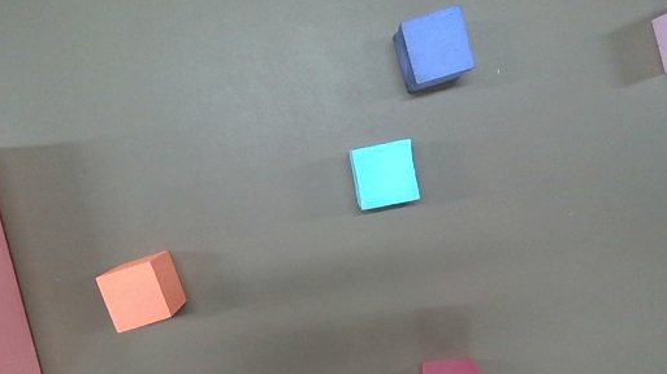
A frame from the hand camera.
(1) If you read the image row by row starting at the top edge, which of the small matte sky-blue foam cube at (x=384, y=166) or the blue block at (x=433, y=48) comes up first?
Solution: The blue block
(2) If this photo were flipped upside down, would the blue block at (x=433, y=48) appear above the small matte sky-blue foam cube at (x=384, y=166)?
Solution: No
